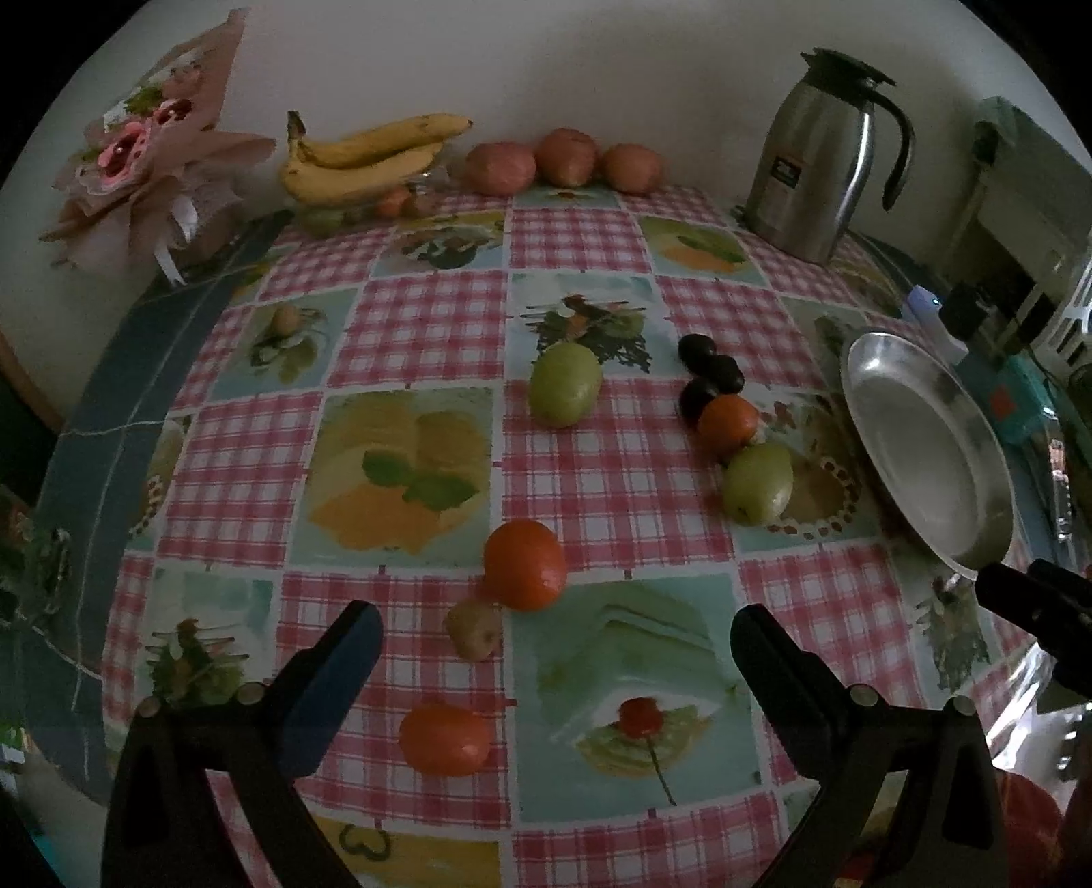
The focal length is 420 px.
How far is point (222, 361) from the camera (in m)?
0.267
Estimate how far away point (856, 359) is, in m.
0.271
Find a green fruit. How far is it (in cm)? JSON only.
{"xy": [566, 374], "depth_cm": 22.0}
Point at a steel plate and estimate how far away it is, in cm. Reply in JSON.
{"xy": [896, 417], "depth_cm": 26.8}
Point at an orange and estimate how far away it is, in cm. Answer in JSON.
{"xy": [525, 559], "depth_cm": 17.0}
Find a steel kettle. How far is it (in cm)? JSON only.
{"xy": [809, 164], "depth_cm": 28.6}
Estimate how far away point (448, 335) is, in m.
0.278
